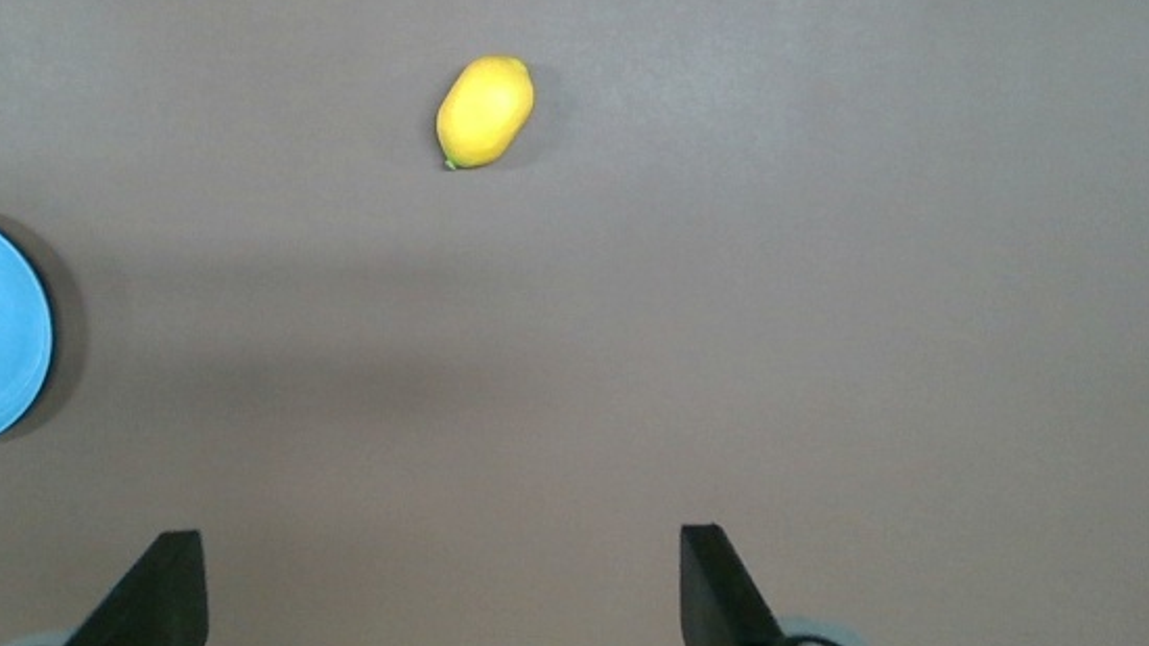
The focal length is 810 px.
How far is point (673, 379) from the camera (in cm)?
64.6
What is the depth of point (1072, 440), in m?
0.64
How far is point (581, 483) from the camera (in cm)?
65.9
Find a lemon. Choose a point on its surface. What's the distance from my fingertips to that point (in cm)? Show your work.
Where the fingertips would meet: at (445, 538), depth ≈ 16.4 cm
Lemon: at (489, 99), depth ≈ 56.9 cm
Ahead = object depth - fingertip depth = 56.9 - 16.4 = 40.5 cm
Right of the fingertips ≈ 0.5 cm
Down from the fingertips ≈ -16.1 cm
Distance = √(ahead² + right² + down²) = √(40.5² + 0.5² + (-16.1)²) = 43.6 cm
